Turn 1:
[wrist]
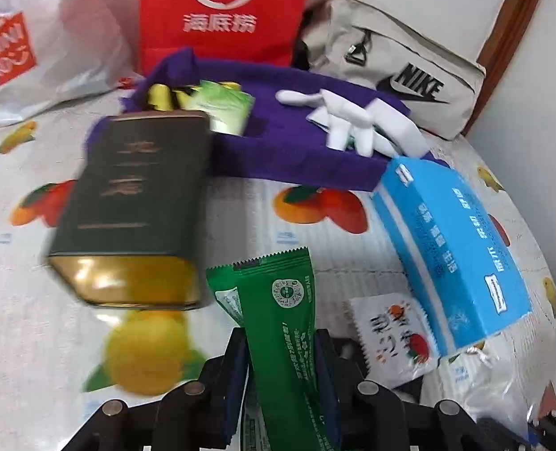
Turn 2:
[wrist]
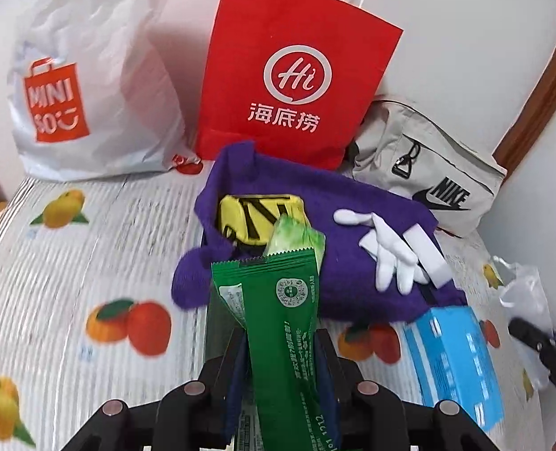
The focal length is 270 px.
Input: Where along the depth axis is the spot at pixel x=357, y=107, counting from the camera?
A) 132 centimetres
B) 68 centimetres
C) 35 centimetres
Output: C
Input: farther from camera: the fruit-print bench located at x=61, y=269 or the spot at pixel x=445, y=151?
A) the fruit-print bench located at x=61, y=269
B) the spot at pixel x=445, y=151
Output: B
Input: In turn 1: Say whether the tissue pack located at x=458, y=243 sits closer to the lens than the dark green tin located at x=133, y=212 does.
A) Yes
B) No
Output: B
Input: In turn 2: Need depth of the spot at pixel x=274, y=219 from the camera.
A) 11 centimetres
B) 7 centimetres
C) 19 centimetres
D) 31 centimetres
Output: D
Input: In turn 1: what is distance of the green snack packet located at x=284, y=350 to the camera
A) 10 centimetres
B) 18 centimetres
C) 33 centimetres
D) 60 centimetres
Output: A
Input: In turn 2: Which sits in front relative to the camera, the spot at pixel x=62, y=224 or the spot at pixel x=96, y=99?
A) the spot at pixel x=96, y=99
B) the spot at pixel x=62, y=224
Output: A
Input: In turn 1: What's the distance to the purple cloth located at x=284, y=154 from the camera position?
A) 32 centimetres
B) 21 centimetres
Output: B
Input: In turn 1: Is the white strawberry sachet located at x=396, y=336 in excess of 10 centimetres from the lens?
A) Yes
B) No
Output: A
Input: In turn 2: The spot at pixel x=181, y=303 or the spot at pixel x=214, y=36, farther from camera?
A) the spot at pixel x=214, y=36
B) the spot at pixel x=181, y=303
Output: A
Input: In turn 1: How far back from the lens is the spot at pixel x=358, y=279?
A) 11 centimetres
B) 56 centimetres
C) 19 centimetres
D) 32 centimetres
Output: C
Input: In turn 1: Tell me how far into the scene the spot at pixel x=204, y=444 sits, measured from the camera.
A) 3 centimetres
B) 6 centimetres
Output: B
